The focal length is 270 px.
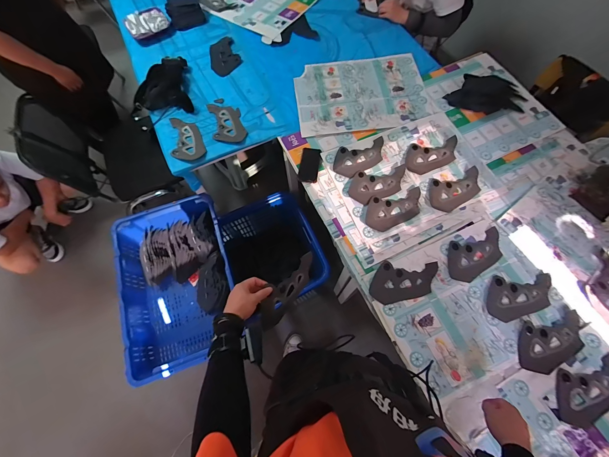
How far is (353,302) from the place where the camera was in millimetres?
1592

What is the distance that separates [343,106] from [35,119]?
1335mm

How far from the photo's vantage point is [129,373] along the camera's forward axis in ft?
3.200

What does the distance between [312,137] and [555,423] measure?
115.4 centimetres

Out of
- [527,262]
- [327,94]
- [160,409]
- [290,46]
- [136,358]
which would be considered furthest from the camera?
[160,409]

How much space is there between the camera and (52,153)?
117.6 centimetres

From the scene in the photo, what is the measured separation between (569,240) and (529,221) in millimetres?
145

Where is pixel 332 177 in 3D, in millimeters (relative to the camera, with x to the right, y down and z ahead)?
(101, -187, 1011)

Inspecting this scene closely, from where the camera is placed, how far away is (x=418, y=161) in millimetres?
1040

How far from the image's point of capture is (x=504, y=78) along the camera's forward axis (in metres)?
1.230

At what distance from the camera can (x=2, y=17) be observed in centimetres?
115.1

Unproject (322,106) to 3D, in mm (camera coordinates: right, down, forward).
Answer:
(73, -507, 1148)

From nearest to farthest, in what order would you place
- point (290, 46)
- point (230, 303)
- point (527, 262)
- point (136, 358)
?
point (230, 303) < point (527, 262) < point (136, 358) < point (290, 46)

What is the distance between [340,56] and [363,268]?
1.018 m

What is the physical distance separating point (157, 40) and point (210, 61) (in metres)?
0.297

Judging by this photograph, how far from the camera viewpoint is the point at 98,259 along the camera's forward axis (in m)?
1.894

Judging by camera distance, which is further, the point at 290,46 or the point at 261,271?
the point at 261,271

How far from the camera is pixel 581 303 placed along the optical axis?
0.908 meters

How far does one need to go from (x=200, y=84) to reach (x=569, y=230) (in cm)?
156.4

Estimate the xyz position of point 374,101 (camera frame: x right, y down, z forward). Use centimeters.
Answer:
(29.5, -53.4, 115.3)

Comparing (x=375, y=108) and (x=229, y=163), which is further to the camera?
(x=229, y=163)

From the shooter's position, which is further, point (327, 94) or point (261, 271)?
point (261, 271)

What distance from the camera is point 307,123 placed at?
1.109m
